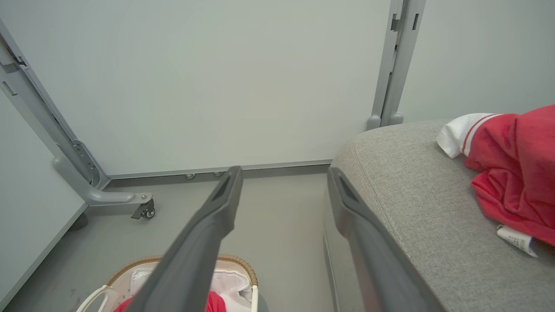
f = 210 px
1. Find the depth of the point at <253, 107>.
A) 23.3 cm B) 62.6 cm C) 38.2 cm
B
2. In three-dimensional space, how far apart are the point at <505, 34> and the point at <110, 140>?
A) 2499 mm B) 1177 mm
B
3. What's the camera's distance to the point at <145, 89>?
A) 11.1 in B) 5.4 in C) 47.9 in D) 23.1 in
D
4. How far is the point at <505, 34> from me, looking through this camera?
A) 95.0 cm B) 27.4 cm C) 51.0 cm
C
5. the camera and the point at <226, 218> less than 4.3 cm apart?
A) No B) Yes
A
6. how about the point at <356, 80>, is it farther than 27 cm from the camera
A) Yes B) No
A
